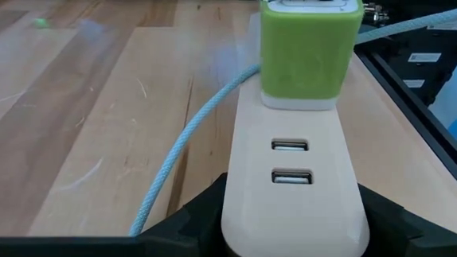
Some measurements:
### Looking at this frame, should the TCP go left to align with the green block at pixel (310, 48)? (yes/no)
No.

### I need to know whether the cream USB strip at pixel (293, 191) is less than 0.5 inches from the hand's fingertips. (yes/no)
No.

